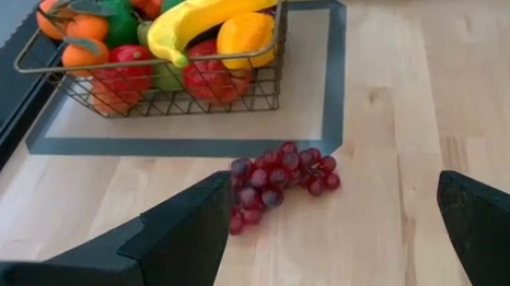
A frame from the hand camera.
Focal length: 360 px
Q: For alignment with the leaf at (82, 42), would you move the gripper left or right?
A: Should be left.
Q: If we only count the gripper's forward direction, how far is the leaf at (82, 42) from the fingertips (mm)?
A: About 261 mm.
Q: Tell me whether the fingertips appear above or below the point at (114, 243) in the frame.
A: In the frame, the fingertips are above the point at (114, 243).
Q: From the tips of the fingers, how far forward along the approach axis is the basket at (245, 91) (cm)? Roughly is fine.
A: Something like 35 cm.
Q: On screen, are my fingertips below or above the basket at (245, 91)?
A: The fingertips appear below the basket at (245, 91) in the image.
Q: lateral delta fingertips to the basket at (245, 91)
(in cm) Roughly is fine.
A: 8 cm to the left, approximately.
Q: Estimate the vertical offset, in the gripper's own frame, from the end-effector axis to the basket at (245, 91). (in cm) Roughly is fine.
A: You'd move 6 cm down.
